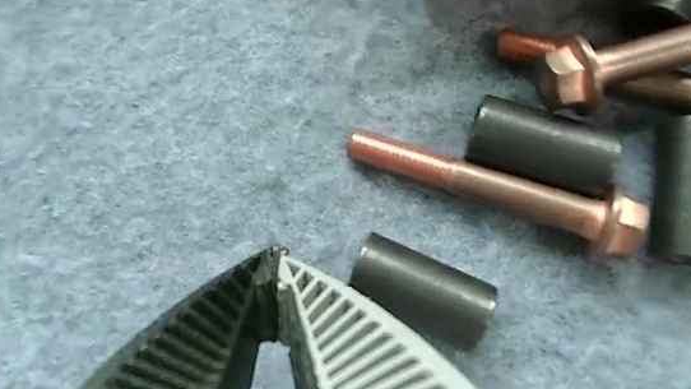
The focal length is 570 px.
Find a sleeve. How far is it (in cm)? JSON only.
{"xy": [422, 288], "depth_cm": 13.9}
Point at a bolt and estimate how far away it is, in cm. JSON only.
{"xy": [490, 190], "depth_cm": 14.8}
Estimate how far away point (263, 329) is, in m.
0.12
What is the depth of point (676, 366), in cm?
14.2
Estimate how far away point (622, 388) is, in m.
0.14
